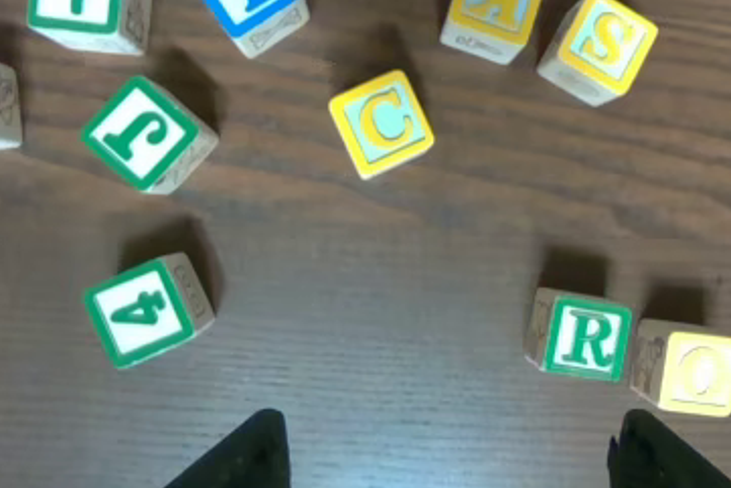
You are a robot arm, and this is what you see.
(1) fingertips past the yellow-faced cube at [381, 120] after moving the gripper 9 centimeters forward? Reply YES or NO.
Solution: NO
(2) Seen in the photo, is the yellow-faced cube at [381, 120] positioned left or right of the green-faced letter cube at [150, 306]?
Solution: right
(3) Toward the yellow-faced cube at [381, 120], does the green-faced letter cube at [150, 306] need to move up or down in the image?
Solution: up
